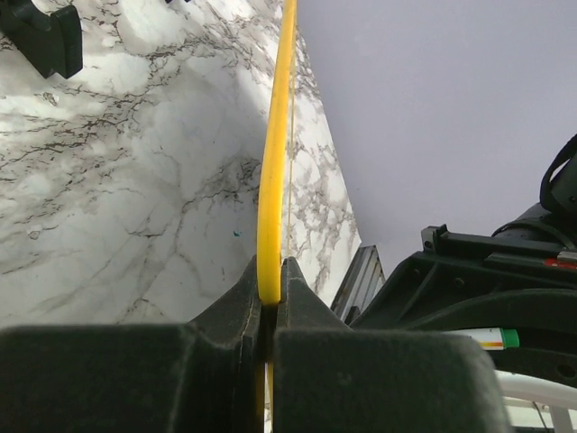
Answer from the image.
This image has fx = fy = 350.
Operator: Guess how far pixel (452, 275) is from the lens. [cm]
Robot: Estimated at 21.2 cm.
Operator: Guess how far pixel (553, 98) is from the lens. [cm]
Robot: Around 53.3 cm.
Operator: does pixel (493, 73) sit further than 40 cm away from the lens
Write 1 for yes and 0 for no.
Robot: 1
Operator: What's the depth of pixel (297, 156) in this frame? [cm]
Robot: About 45.8 cm from the camera.
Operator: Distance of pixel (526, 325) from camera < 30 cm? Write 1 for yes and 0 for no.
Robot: 1
